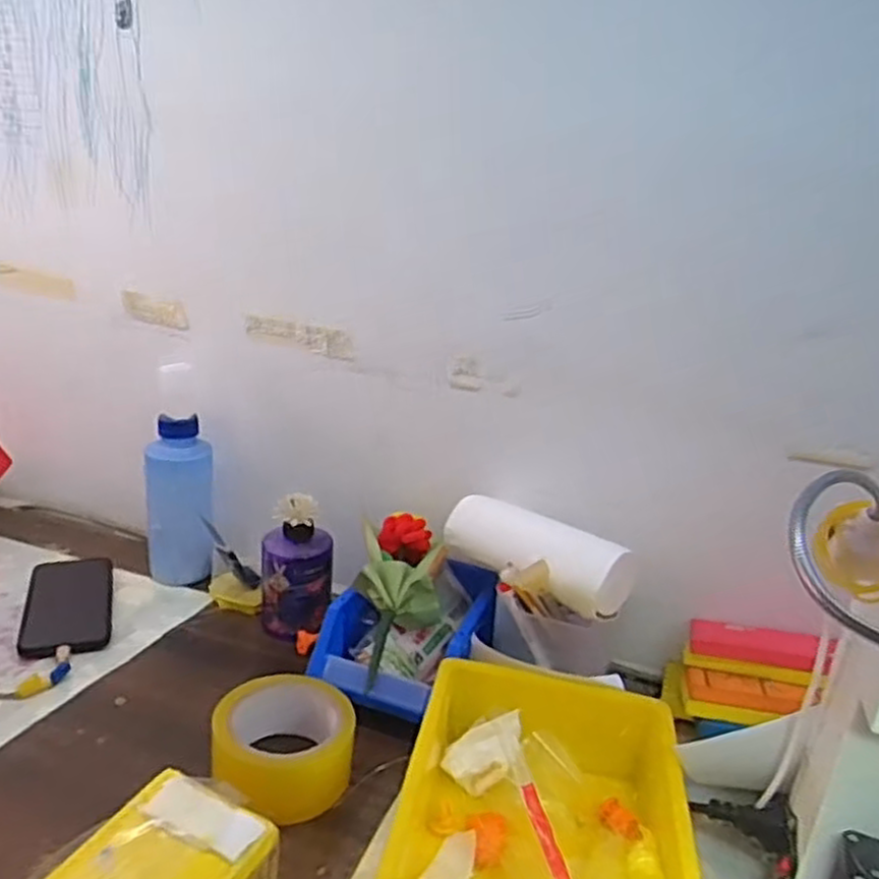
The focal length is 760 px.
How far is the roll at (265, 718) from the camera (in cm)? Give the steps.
Edges: (281, 674), (281, 827)
Real size across the line of sight ~ 11.2 cm
Size in pixels = 827 - 674 = 153 px
Distance = focal length * real size / size in pixels = 760 * 11.2 / 153 = 55.6 cm
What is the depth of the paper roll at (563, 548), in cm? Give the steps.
Edges: (453, 509), (629, 596)
Real size across the line of sight ~ 16.7 cm
Size in pixels = sqrt((629 - 453)**2 + (596 - 509)**2) = 196 px
Distance = focal length * real size / size in pixels = 760 * 16.7 / 196 = 64.8 cm
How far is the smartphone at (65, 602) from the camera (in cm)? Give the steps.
Edges: (53, 561), (53, 657)
Real size across the line of sight ~ 9.3 cm
Size in pixels = 657 - 561 = 96 px
Distance = focal length * real size / size in pixels = 760 * 9.3 / 96 = 73.6 cm
